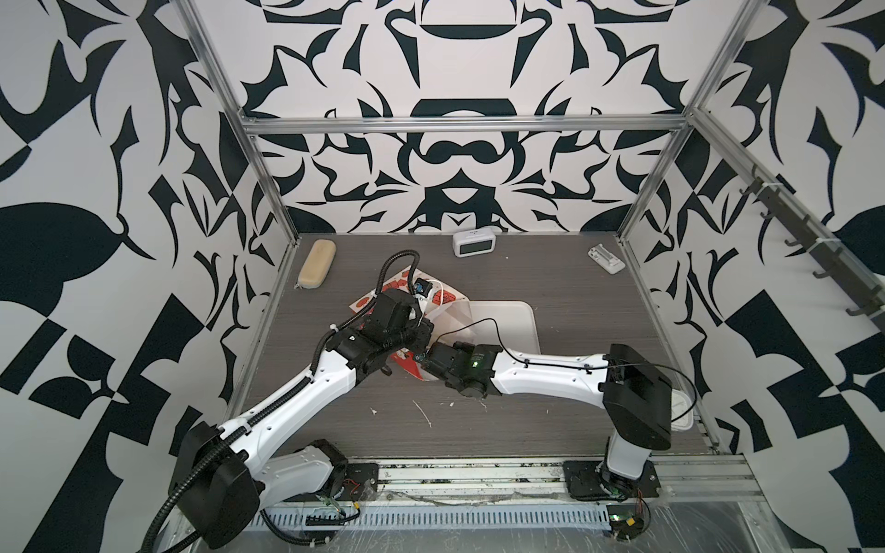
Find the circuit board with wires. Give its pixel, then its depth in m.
(627, 521), 0.710 m
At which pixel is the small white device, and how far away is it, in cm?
(601, 255), 116.2 cm
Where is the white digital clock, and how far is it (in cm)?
(471, 243), 113.0 cm
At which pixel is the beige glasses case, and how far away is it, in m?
(315, 267), 1.103 m
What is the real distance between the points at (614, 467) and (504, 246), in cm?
71.0
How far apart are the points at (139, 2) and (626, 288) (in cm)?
138.6
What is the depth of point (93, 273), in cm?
55.4
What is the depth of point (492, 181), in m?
1.12
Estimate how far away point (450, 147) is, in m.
1.02
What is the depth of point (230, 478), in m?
0.38
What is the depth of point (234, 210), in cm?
95.2
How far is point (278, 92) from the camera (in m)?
0.89
